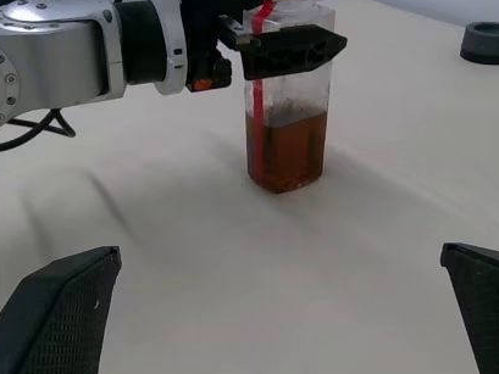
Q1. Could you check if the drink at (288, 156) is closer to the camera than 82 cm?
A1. Yes

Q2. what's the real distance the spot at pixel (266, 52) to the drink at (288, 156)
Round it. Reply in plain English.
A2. The straight-line distance between the spot at pixel (266, 52) and the drink at (288, 156) is 10 cm.

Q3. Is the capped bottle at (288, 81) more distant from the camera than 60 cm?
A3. No

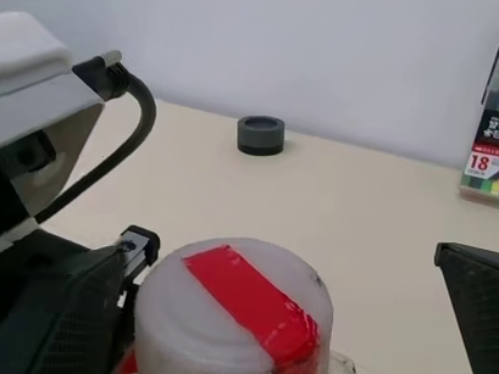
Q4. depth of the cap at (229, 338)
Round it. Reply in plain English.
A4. From the lens, the cap at (229, 338) is about 8 cm away.

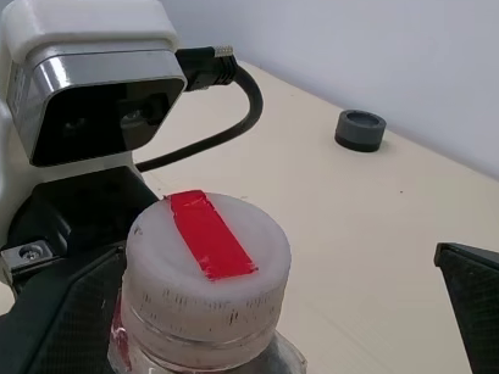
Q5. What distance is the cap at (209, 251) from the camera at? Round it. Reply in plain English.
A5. From the lens, the cap at (209, 251) is about 11 cm away.

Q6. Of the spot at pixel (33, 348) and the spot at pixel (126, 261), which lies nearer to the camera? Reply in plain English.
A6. When the spot at pixel (33, 348) and the spot at pixel (126, 261) are compared by distance to the camera, the closer is the spot at pixel (33, 348).

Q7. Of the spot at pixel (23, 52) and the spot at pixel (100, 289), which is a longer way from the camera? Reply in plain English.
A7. Comparing how far the spot at pixel (23, 52) and the spot at pixel (100, 289) are from the camera, the farther is the spot at pixel (23, 52).

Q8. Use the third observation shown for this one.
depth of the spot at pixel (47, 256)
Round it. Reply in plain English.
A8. From the lens, the spot at pixel (47, 256) is about 15 cm away.

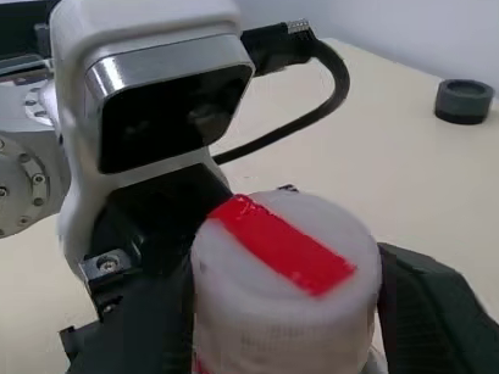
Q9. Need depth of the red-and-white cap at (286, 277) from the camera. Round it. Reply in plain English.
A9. Looking through the camera, the red-and-white cap at (286, 277) is about 9 cm away.

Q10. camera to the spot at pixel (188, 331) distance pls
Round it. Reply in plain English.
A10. The spot at pixel (188, 331) lies at roughly 9 cm from the camera.

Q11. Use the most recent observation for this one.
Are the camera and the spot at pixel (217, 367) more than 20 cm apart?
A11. No

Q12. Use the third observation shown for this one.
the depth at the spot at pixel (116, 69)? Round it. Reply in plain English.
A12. The spot at pixel (116, 69) lies at roughly 13 cm from the camera.

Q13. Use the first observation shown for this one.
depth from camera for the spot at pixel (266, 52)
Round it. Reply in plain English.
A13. Along the camera's viewing axis, the spot at pixel (266, 52) is 30 cm out.

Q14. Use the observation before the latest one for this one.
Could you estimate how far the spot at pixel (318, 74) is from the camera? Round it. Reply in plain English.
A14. The camera depth at the spot at pixel (318, 74) is 88 cm.

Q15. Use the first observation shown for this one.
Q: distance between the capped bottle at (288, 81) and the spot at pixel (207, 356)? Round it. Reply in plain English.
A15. The segment joining the capped bottle at (288, 81) and the spot at pixel (207, 356) has a length of 19 cm.

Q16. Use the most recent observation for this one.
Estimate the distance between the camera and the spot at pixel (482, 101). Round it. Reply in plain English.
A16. The image puts the spot at pixel (482, 101) at a depth of 62 cm.

